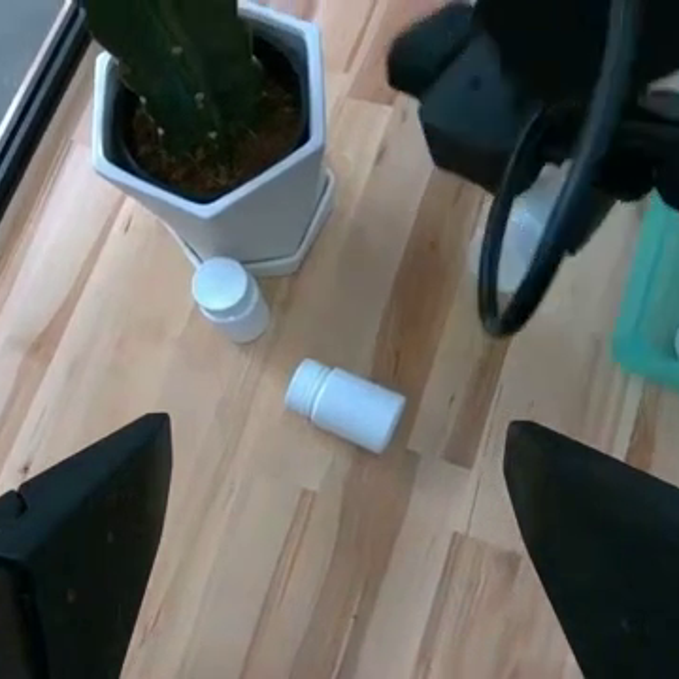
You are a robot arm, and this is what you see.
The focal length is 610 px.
1. Looking from the camera, where would a wedge on the cactus stop it from drifting sideways into the bottle at [349, 406], left or right?
right
2. If you kept only the pixel columns with index below width / 2, would the cactus still be visible?
yes
3. Which side of the photo, top or bottom, should a crop start from so that the bottle at [349, 406] disappears before the cactus?
bottom
4. If a scanner read this picture from top to bottom, which of the cactus or the bottle at [349, 406] would get scanned first?
the cactus
